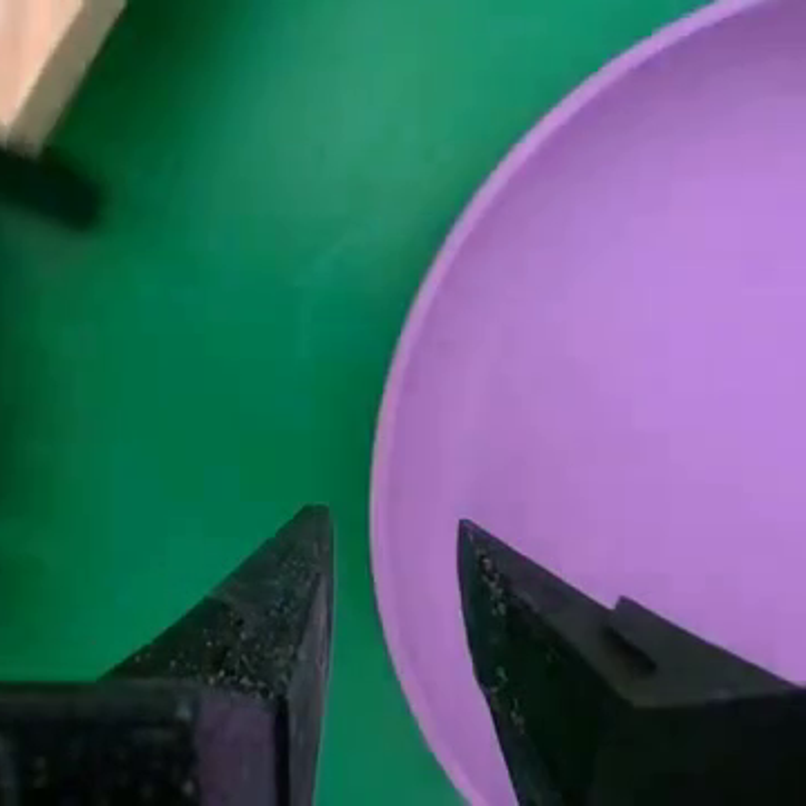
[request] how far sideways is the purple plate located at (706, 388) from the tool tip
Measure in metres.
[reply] Something like 0.070 metres right.
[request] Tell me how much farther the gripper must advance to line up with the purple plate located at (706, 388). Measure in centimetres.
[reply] It's 4.4 centimetres.
